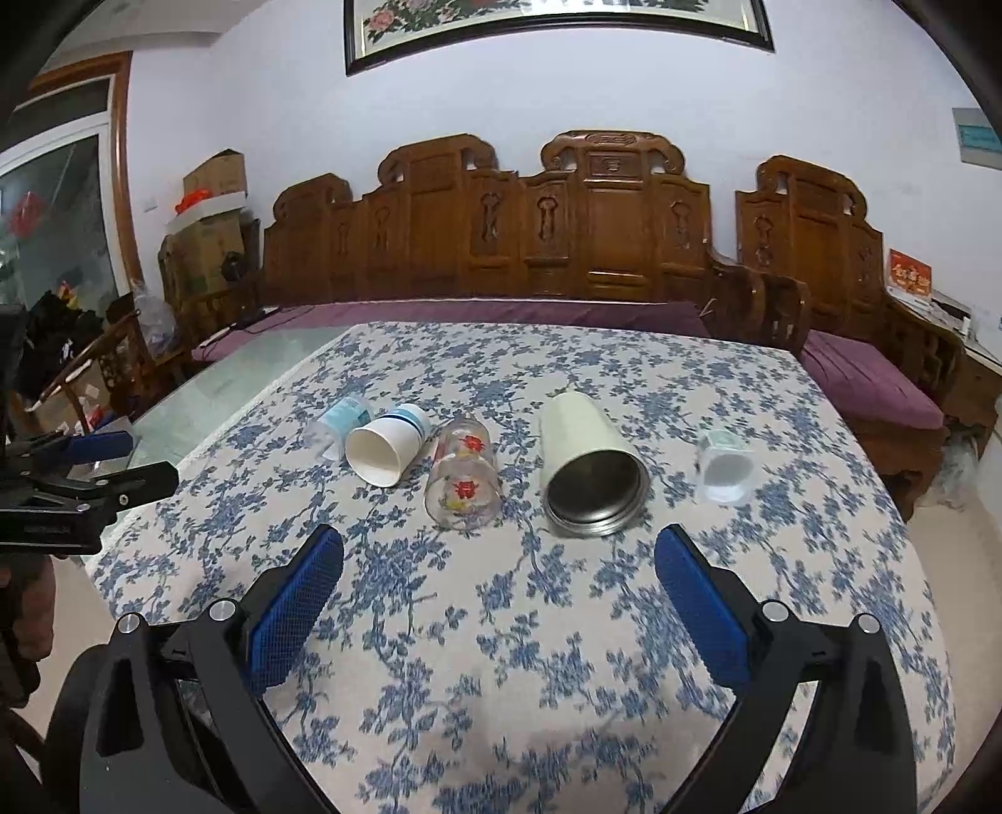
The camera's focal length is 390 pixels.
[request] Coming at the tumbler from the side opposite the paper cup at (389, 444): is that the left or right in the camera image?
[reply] right
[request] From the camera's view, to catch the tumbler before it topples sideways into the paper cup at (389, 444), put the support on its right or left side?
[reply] left
